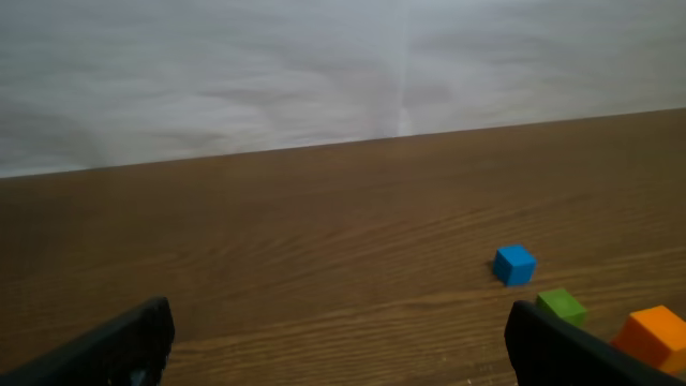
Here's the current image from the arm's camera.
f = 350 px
- L/R of the blue cube w.r.t. gripper: right
